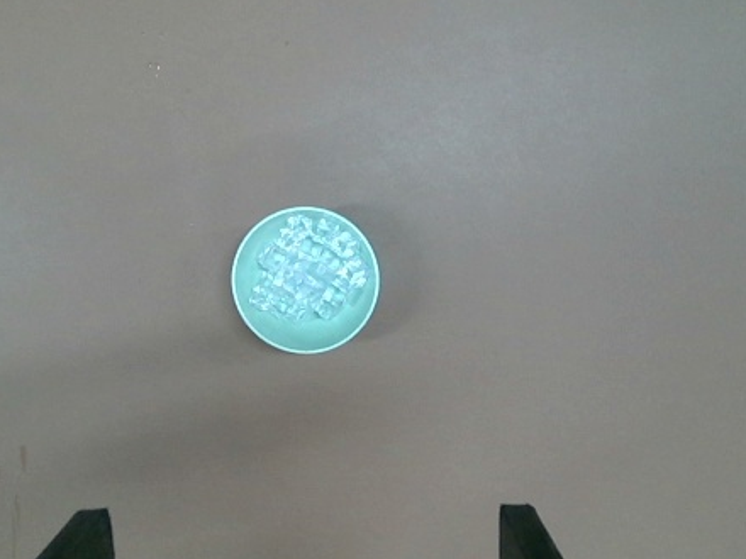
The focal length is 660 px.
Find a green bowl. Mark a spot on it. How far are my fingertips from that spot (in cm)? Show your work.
Where the fingertips would meet: pixel (306, 519), depth ~ 16.4 cm
Green bowl: pixel (314, 336), depth ~ 62.4 cm
Forward = object depth - fingertip depth = 62.4 - 16.4 = 46.0 cm
Right of the fingertips ~ -2.3 cm
Down from the fingertips ~ -0.7 cm
Total distance = sqrt(forward**2 + right**2 + down**2) = sqrt(46.0**2 + (-2.3)**2 + (-0.7)**2) = 46.1 cm
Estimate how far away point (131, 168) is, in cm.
64.0
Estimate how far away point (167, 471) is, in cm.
67.2
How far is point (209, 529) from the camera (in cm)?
67.8
